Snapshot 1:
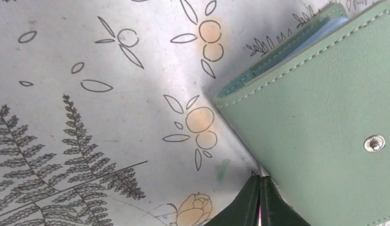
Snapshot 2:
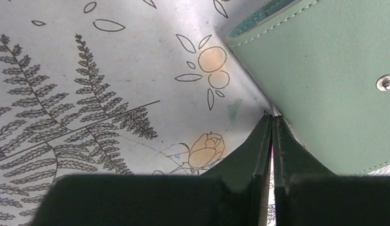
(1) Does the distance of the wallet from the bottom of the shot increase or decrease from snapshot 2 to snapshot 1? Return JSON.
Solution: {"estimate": "decrease"}
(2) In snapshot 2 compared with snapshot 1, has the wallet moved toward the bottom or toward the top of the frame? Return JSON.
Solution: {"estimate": "toward the top"}
